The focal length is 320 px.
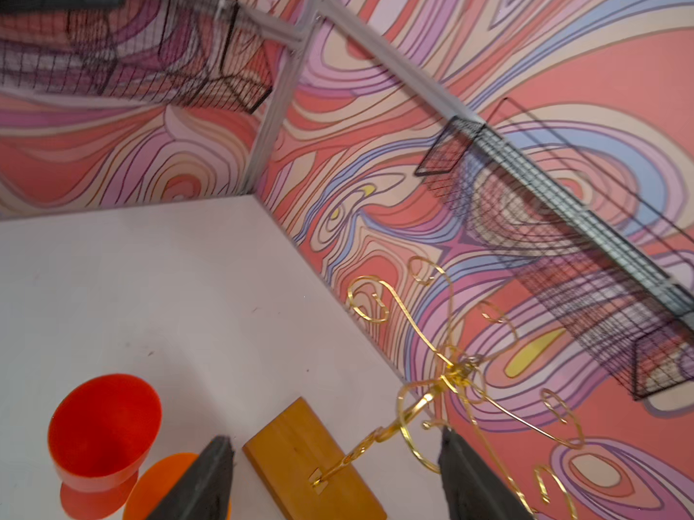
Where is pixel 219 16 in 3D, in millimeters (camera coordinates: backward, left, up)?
(-570, 226, 399)

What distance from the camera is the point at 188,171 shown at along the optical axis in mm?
777

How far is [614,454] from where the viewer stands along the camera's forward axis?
0.565 meters

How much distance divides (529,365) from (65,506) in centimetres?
70.9

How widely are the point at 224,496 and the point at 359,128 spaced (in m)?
0.722

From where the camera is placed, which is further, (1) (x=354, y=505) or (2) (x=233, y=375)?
(2) (x=233, y=375)

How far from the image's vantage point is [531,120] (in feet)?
1.797

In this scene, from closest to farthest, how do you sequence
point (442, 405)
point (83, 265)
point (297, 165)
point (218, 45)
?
point (83, 265)
point (218, 45)
point (442, 405)
point (297, 165)

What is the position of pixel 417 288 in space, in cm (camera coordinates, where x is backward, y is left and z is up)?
(-72.0, -15.4, -5.9)

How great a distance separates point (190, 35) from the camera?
1.844 feet

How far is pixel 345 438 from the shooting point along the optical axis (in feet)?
1.857

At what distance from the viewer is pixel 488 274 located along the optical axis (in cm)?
63.0

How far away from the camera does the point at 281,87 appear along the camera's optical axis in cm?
78.1

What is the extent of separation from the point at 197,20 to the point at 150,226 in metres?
0.364

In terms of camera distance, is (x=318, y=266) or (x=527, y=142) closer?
(x=527, y=142)

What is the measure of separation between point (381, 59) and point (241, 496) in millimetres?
737

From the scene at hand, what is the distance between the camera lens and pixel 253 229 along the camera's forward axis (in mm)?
808

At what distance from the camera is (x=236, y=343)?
1.890 feet

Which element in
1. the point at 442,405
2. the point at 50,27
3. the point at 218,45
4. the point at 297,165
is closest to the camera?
the point at 50,27

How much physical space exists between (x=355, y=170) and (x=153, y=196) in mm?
479

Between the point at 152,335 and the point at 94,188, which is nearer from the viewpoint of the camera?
the point at 152,335

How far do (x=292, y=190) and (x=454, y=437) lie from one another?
828 millimetres

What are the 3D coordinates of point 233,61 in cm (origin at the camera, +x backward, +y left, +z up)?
(-66.4, 23.5, 38.0)
